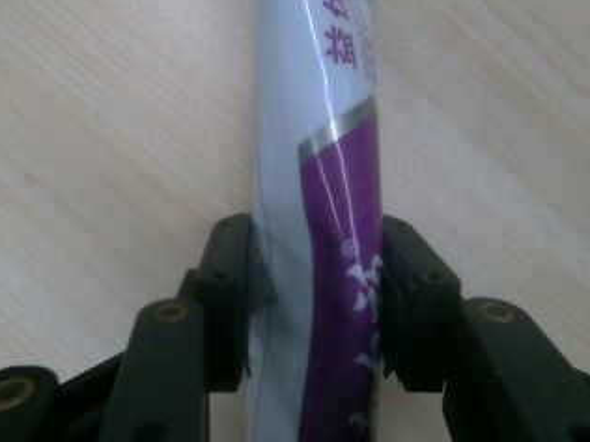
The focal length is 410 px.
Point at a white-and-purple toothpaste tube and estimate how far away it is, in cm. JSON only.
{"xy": [316, 211], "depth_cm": 7.6}
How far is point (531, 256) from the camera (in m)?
0.117
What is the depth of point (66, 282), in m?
0.115
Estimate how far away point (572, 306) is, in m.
0.118
